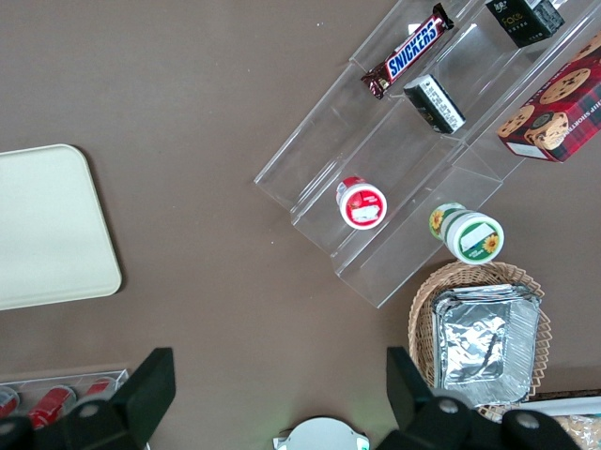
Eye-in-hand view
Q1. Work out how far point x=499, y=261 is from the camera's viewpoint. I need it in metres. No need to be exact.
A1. 0.63

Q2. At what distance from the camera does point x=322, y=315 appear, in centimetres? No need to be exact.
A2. 66

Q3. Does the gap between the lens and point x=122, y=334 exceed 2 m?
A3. No

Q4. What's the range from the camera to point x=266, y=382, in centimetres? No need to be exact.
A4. 69

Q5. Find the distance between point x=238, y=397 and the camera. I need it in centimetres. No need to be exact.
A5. 70

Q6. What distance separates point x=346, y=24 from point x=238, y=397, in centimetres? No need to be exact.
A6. 66

